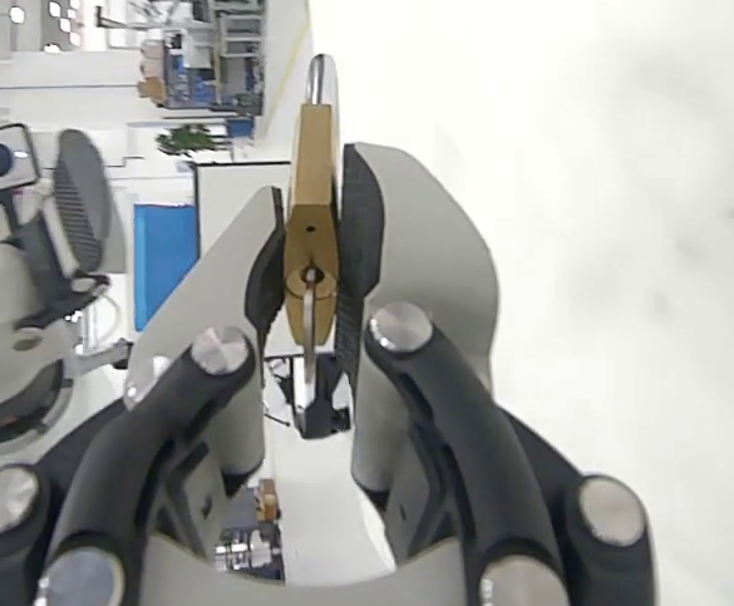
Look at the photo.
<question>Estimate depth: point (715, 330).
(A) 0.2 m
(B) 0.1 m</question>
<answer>A</answer>
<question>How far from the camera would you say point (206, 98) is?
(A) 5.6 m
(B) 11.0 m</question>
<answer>A</answer>
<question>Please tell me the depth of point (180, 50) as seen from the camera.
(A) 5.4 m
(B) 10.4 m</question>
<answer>A</answer>
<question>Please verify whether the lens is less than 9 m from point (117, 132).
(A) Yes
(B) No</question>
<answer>A</answer>
